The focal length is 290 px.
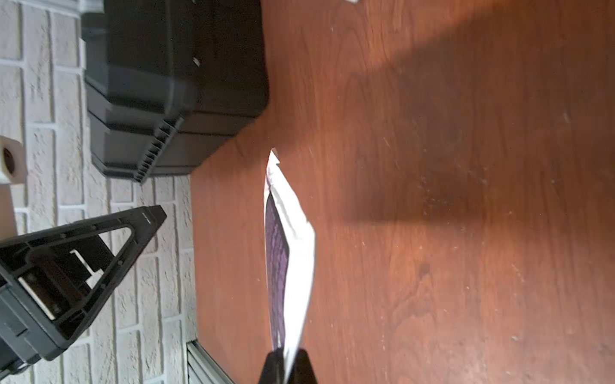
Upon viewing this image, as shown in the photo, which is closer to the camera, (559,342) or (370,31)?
(559,342)

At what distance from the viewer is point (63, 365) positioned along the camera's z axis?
0.535 metres

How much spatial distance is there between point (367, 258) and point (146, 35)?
27.0cm

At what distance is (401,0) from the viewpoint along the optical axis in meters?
0.199

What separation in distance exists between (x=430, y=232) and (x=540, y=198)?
57 millimetres

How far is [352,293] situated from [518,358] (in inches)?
4.38

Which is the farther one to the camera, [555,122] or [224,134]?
[224,134]

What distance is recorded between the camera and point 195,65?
28.4cm

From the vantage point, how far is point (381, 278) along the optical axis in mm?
213

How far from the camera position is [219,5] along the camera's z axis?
31.7 centimetres

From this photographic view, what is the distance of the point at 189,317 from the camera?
688 millimetres

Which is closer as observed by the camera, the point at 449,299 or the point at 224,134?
the point at 449,299

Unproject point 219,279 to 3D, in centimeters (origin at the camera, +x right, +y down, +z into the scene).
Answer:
(-15.3, 14.3, 48.7)

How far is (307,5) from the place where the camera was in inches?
11.09

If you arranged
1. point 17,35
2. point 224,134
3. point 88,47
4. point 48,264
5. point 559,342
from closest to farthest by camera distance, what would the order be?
point 559,342
point 48,264
point 88,47
point 224,134
point 17,35

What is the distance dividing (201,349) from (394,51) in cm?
66.1

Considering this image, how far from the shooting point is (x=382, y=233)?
0.212m

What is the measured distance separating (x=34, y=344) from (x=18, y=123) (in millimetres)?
605

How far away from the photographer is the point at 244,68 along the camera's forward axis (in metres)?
0.324

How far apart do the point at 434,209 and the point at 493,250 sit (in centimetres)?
3.7

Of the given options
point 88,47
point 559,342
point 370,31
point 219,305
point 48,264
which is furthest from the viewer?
point 219,305

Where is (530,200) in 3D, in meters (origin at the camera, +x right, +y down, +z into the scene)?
(0.106, 0.004, 0.147)

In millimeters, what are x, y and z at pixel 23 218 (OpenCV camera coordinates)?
(-556, 49, 527)
